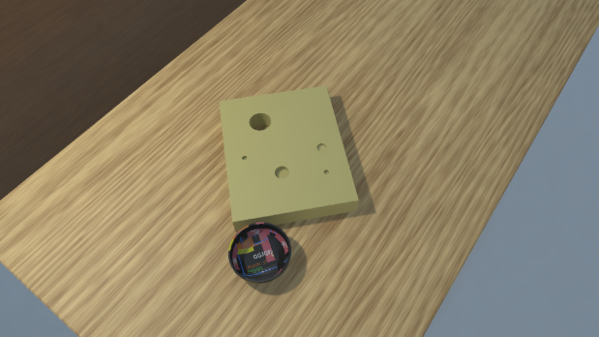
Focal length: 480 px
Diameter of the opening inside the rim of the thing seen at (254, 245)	0.075 metres
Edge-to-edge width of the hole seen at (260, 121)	0.033 metres
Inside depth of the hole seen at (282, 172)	0.007 metres
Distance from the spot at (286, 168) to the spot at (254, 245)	0.115 metres
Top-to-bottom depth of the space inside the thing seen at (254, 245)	0.025 metres
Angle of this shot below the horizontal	58°
